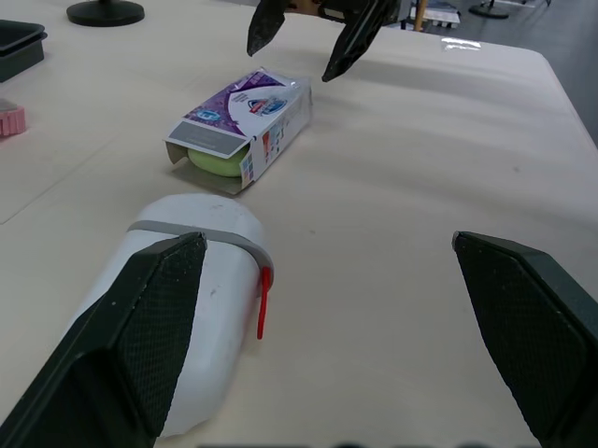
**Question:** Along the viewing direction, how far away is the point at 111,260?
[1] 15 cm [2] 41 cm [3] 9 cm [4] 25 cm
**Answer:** [1] 15 cm

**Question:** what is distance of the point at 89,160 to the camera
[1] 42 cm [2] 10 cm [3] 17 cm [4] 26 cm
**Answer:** [4] 26 cm

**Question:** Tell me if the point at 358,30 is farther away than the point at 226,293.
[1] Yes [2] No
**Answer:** [1] Yes

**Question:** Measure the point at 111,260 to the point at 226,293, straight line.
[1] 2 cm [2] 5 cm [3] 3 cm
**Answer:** [2] 5 cm

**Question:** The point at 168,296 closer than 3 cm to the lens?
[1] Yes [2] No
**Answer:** [2] No

